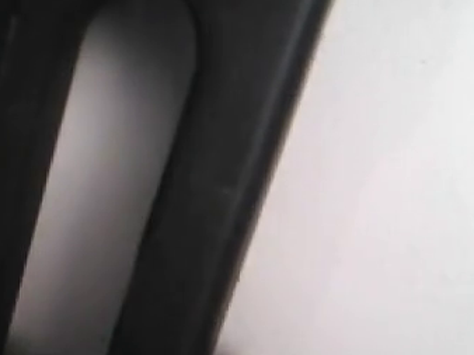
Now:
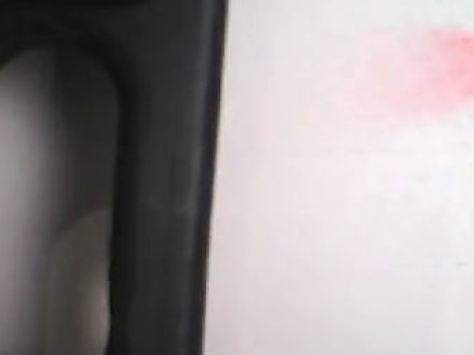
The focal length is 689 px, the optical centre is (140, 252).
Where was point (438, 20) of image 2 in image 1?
out of view
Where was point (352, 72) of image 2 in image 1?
out of view
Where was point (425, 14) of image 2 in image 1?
out of view
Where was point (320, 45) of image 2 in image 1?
out of view
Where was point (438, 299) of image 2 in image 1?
out of view
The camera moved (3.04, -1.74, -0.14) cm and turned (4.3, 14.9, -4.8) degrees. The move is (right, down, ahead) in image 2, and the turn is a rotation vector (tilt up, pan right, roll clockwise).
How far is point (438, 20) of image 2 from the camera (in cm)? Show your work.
In image 1: out of view, so can't triangulate
Estimated depth ≈ 12.2 cm
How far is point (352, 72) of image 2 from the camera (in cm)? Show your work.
In image 1: out of view, so can't triangulate
Estimated depth ≈ 12.3 cm
